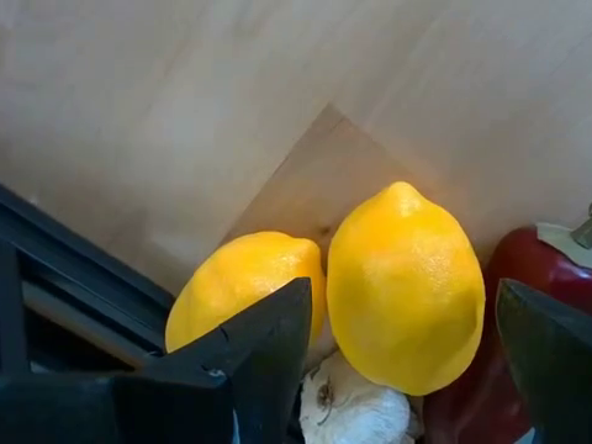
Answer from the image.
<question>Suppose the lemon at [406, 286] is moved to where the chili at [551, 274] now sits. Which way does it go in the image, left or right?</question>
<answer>right</answer>
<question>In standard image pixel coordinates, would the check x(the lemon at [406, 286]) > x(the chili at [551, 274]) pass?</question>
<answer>no</answer>
